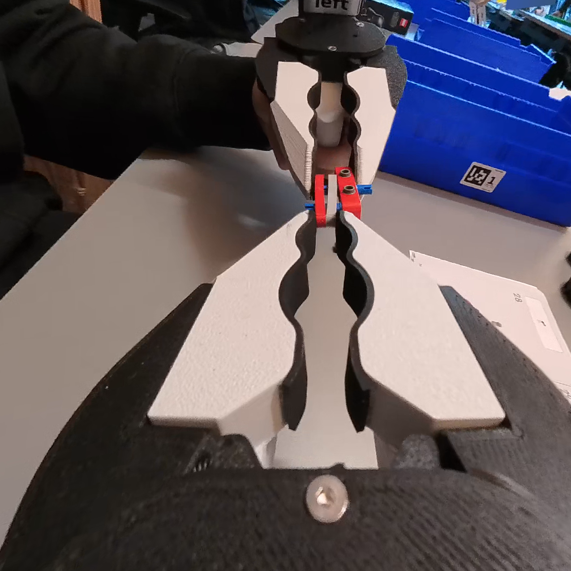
What distance separates the surface at x=414, y=559 from the camera? A rough figure will do. Answer: ~5 cm.
What's the distance from my viewpoint to the surface at x=177, y=131? A rough figure will do. Answer: ~31 cm.
Depth order question: does the surface at x=503, y=97 come after the surface at x=101, y=298 going away from the camera? Write 1 for yes and 0 for no. Answer: 1
